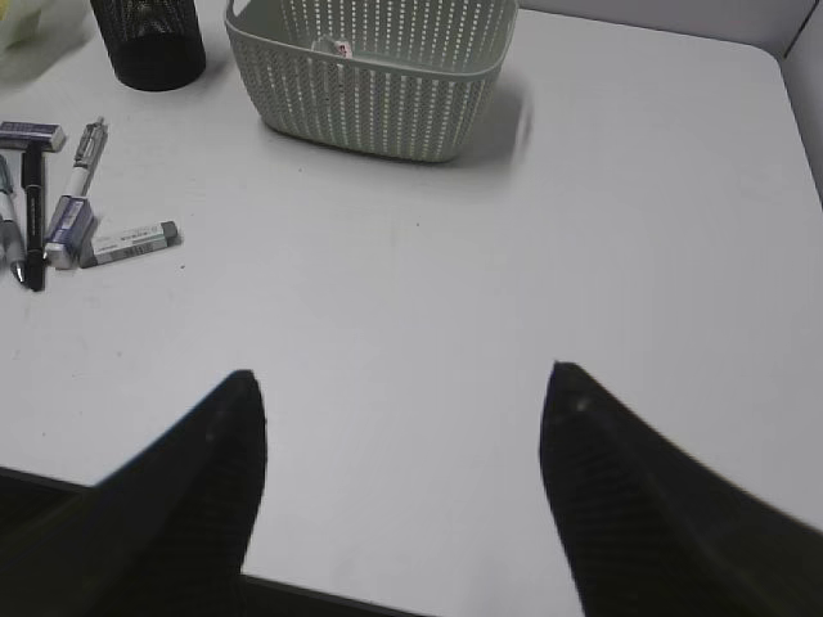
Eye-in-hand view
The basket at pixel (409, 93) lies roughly 36.1 cm from the fingertips.
